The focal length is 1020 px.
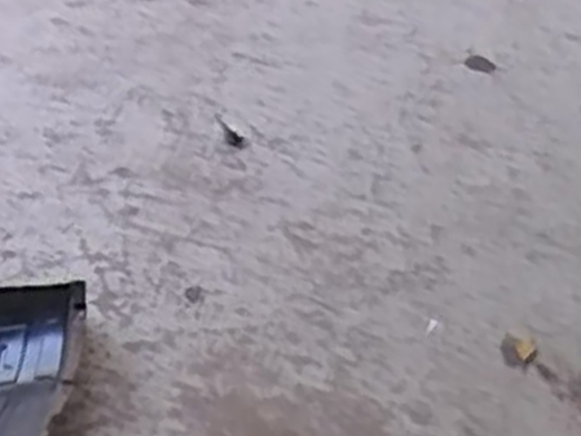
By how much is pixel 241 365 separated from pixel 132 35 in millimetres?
828

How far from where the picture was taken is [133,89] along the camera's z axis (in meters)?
2.025

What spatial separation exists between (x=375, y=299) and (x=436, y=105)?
50.8 centimetres

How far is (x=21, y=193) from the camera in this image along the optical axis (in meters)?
1.847

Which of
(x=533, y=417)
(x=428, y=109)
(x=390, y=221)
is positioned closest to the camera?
(x=533, y=417)

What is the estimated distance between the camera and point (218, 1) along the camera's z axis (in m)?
2.261

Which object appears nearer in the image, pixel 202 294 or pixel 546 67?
pixel 202 294

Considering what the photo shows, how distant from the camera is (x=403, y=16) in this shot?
88.83 inches

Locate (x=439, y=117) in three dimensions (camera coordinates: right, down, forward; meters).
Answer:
(0.298, -0.202, 2.049)

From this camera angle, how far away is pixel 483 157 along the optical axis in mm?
1972

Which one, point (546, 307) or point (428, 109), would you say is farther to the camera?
point (428, 109)

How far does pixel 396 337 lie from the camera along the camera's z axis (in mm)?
1705

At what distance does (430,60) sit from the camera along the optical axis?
214.8 cm

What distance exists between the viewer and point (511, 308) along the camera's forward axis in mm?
1739

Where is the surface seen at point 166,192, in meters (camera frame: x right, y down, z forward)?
(-0.228, -0.047, 1.877)

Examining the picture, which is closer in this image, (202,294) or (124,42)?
(202,294)

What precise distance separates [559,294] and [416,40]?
0.703m

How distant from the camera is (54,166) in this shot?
188.1 cm

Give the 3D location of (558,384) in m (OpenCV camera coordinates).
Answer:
(0.435, 0.271, 1.655)

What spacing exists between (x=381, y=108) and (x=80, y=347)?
2.622 ft

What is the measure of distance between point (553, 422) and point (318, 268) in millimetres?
464

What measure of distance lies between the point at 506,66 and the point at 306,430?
3.239 feet

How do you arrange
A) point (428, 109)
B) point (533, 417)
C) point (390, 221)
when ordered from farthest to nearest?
point (428, 109), point (390, 221), point (533, 417)
